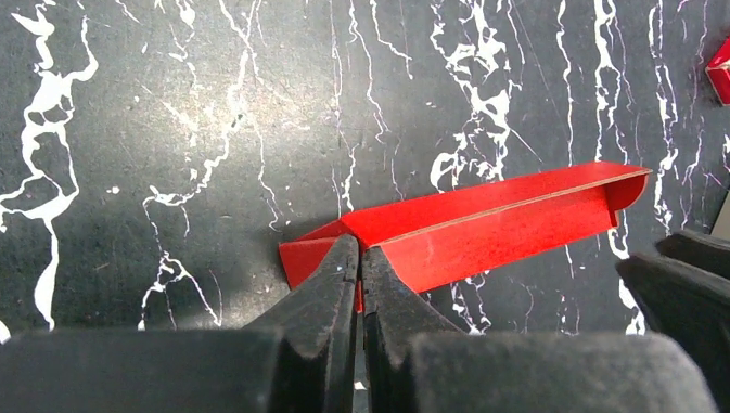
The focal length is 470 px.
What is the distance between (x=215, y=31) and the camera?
0.207 m

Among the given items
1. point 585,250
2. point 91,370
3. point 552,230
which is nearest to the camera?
point 91,370

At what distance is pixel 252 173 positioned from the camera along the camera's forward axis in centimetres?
21.7

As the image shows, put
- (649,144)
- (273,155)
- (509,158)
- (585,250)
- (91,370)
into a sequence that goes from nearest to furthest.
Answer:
1. (91,370)
2. (273,155)
3. (509,158)
4. (585,250)
5. (649,144)

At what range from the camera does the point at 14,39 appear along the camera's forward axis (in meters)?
0.177

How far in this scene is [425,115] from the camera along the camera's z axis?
0.254 metres

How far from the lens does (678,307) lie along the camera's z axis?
157 millimetres

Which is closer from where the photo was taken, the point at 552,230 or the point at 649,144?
the point at 552,230

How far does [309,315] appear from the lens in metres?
0.087

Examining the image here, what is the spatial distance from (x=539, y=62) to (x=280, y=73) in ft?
0.539

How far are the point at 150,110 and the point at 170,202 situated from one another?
4.0 centimetres

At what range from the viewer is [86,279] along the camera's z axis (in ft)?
0.628

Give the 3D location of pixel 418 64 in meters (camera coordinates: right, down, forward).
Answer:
(0.029, -0.077, 0.251)

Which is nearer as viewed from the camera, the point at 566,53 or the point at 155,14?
the point at 155,14

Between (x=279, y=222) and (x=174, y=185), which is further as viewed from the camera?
(x=279, y=222)

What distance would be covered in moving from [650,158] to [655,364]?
0.356 meters

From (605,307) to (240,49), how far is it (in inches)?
11.22

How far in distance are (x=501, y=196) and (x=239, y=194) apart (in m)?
0.117

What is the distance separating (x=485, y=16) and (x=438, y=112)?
0.065 metres

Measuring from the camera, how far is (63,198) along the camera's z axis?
0.187 metres

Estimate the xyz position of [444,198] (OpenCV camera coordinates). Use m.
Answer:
(0.028, -0.003, 0.168)

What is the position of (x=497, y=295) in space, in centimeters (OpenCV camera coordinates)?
(7.9, 5.3, 28.1)

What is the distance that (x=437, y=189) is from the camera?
10.23 inches
